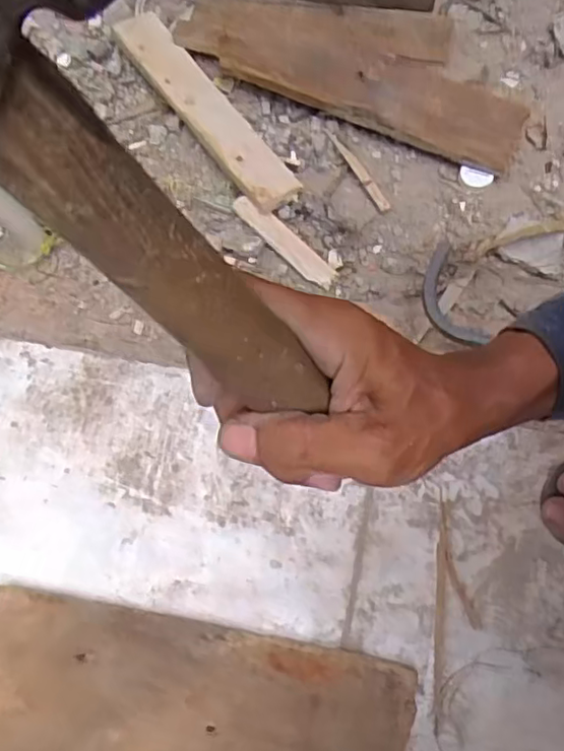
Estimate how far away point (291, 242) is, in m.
0.710
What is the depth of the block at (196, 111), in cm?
77.4
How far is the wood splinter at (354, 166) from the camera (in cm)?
76.2
